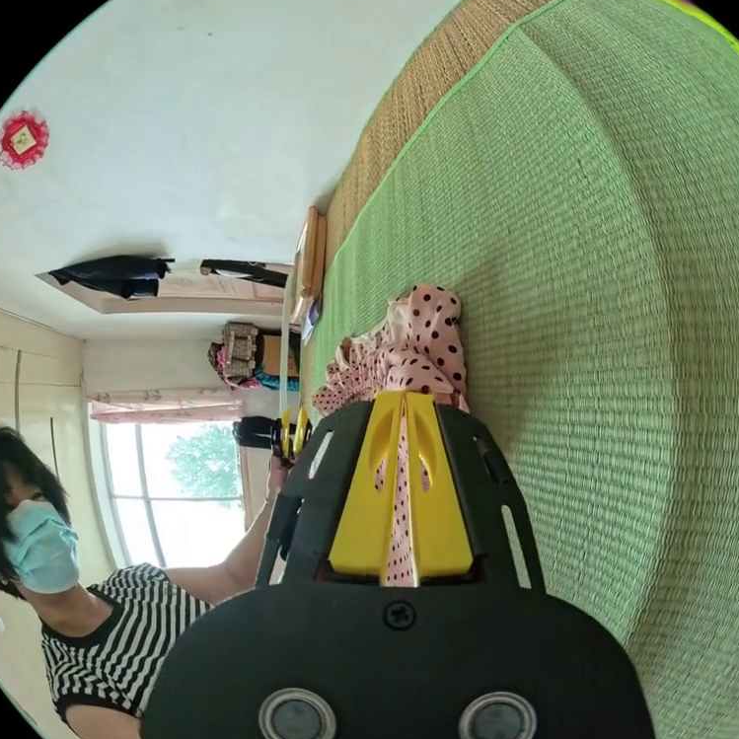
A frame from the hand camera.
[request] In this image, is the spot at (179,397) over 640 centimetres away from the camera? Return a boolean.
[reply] false
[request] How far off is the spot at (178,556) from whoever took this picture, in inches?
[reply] Depth: 108.9 inches.
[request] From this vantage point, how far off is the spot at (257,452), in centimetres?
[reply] Close to 327.2 centimetres.
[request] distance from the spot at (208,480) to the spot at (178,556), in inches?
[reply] Straight line: 49.8 inches.
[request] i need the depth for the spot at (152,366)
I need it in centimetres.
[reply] Roughly 275.7 centimetres from the viewpoint.
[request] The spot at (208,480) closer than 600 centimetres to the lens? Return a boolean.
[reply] true
